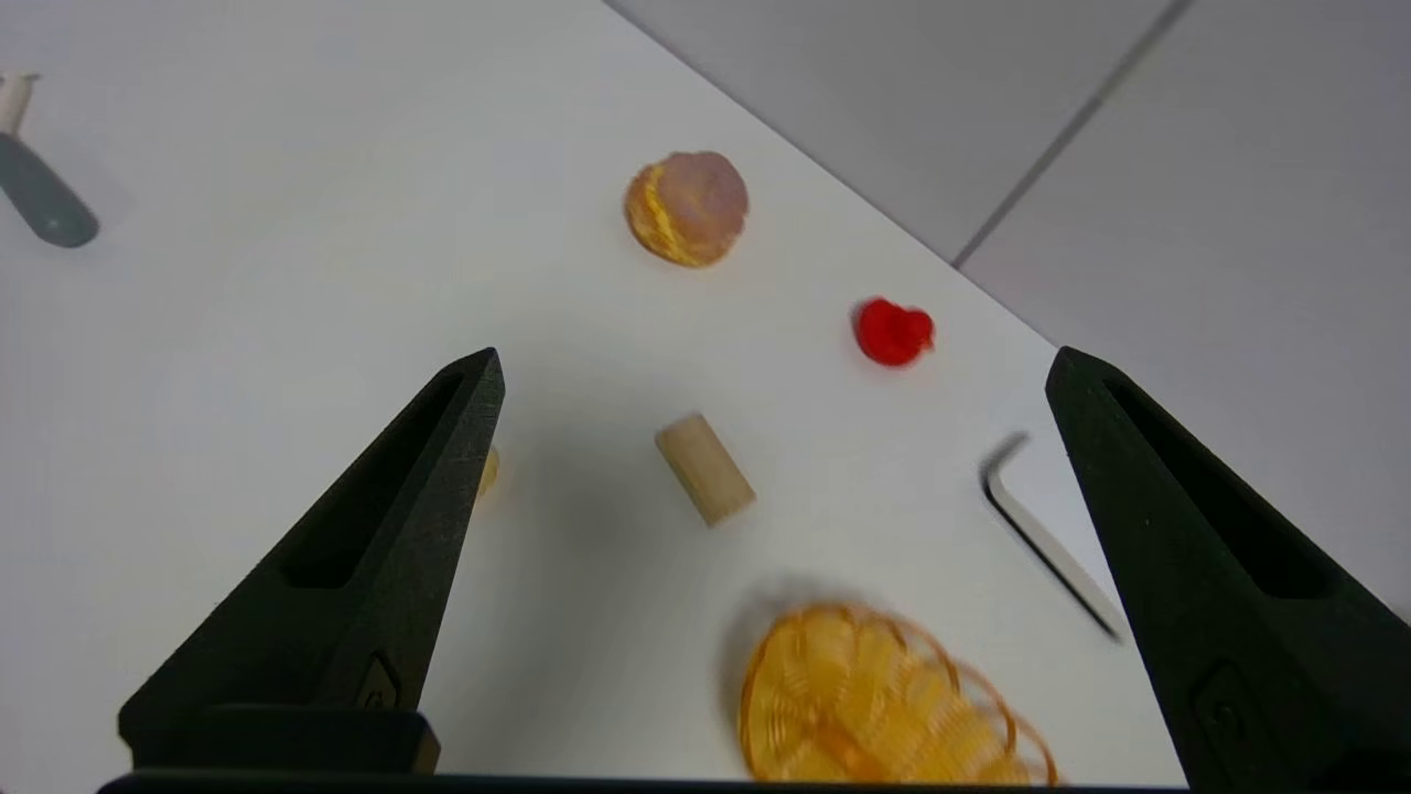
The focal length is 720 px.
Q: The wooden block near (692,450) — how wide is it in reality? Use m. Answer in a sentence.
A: Width-wise, the wooden block near (692,450) comes in at 0.032 meters.
